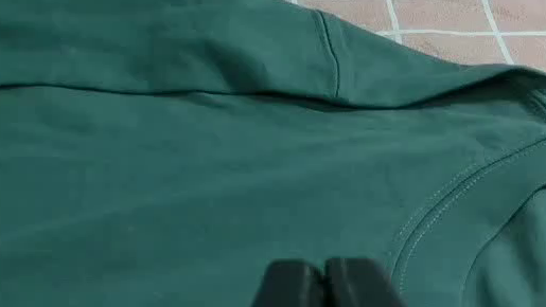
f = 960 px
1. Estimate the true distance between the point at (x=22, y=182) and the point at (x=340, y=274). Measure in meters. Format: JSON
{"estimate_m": 0.293}
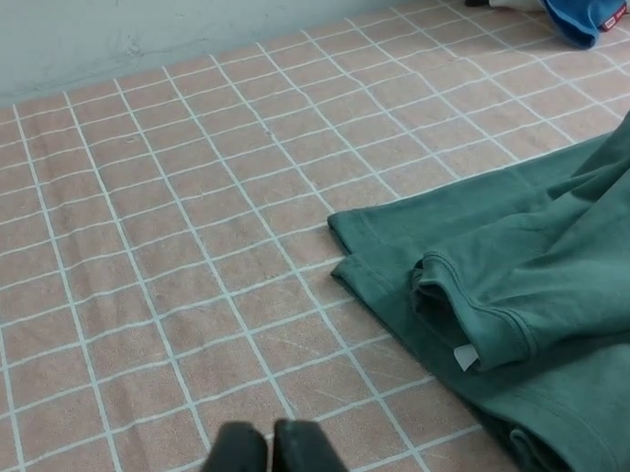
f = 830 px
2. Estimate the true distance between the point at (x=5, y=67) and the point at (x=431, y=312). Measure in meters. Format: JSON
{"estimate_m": 0.503}
